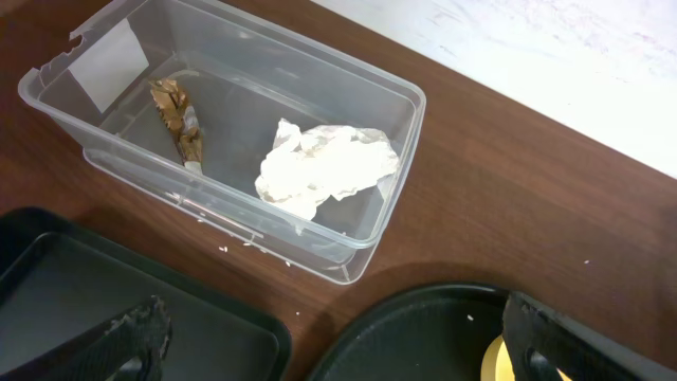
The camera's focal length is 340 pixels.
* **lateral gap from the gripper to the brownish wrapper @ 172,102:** left 189mm
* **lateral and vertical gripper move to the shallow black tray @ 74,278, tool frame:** left 240mm; down 135mm
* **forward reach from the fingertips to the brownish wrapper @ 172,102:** 321mm
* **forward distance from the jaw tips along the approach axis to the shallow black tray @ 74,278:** 171mm
